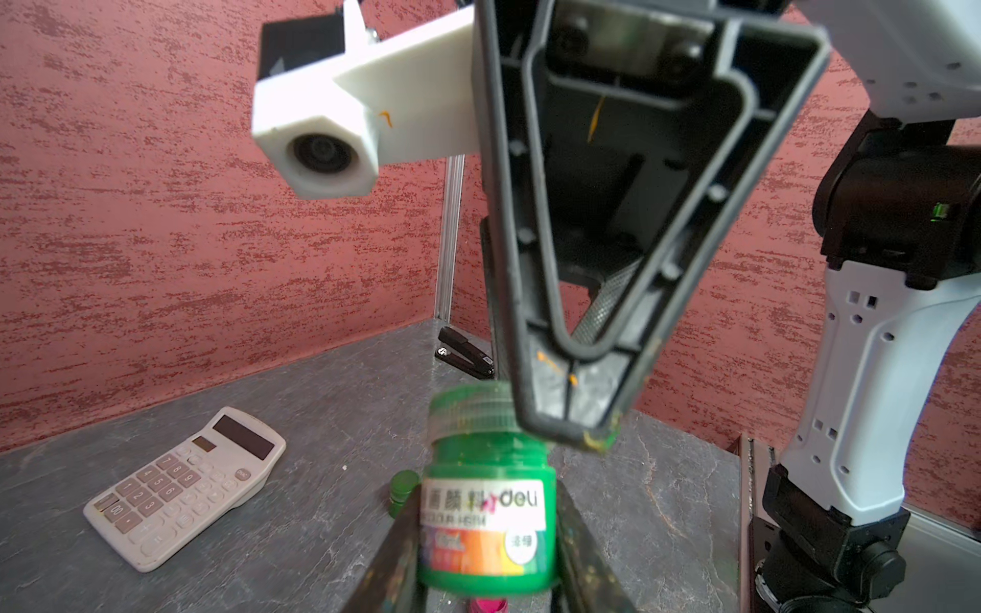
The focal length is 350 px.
Suppose the green paint jar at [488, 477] is dragged straight away from the calculator. Which way does it move in the camera's view, right or left?
Right.
From the camera's view, which of the two is not the leftmost: the calculator or the green paint jar?
The green paint jar.
Which direction should the green paint jar be pushed, away from the camera or toward the camera, so it ends up the same distance from the lens as the calculator?
Away from the camera.
Would the calculator need a longer hook than the green paint jar to pull it in to the camera?
Yes.
